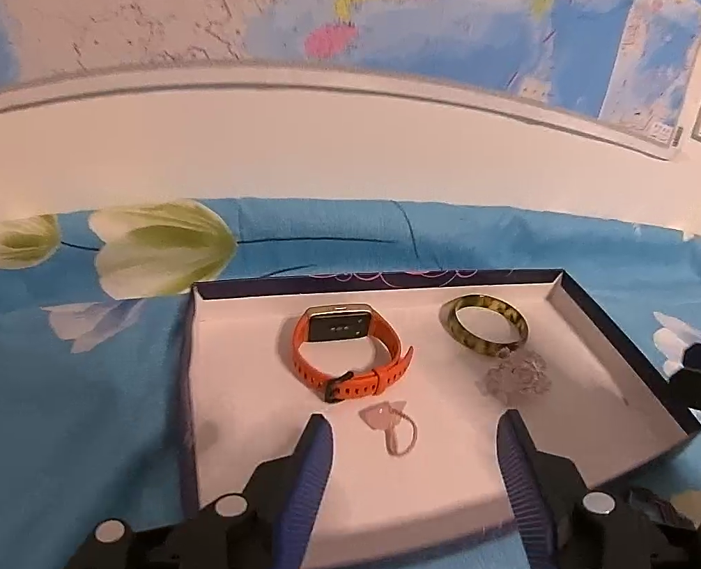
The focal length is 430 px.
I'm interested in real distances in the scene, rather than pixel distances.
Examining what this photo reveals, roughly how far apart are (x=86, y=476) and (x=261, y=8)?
0.31 metres

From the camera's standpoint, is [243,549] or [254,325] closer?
[243,549]

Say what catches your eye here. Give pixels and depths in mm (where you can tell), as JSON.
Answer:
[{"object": "mottled yellow-brown bangle", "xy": [483, 321]}, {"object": "orange-strapped watch", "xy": [351, 349], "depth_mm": 272}, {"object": "blue floral cloth", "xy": [27, 422]}, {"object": "clear crystal bead bracelet", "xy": [515, 380]}]

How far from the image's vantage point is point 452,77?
1.050 feet

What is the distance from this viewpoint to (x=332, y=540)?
169 millimetres

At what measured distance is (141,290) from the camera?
327 millimetres

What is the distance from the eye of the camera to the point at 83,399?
0.692 ft

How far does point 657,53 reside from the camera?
325 mm

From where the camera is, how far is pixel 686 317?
36.4cm

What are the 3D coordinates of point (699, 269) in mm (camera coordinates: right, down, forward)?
(526, -34, 494)

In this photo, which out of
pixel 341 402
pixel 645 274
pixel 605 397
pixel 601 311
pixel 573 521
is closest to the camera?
pixel 573 521

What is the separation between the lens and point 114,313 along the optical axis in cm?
27.5

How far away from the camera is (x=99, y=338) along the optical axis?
9.94 inches

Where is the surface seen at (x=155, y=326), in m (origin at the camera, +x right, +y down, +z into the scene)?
(-0.133, 0.026, 0.267)

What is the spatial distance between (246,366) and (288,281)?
0.06 m

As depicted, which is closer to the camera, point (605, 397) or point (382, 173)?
point (605, 397)

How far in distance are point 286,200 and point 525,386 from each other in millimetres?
234

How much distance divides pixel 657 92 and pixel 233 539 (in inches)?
20.91
